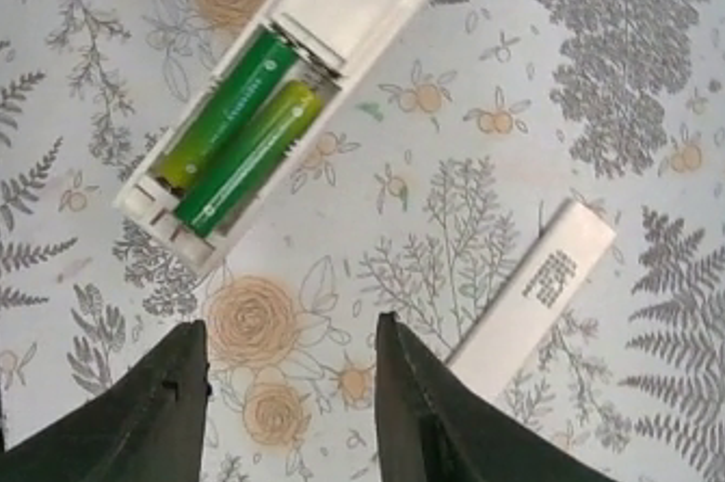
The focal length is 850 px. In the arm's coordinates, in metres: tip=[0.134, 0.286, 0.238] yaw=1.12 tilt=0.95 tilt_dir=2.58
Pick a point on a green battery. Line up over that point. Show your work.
Green battery: at (247, 161)
Where the gripper would land: (220, 307)
Error right in the picture: about -0.004 m
Error up in the picture: about 0.038 m
Picture right, in the arm's axes = (cos(yaw), sin(yaw)) = (cos(1.12), sin(1.12)) = (0.436, 0.900)
Picture up, in the arm's axes = (-sin(yaw), cos(yaw)) = (-0.900, 0.436)
Move = error right * picture right + error up * picture up = -0.004 * (0.436, 0.900) + 0.038 * (-0.900, 0.436) = (-0.036, 0.013) m
Goal = tip + move = (0.134, 0.286) + (-0.036, 0.013) = (0.098, 0.299) m
Length of the move = sqrt((-0.036)^2 + 0.013^2) = 0.038 m
Lined up to begin with (within 0.02 m)? 0.038 >= 0.02, so no
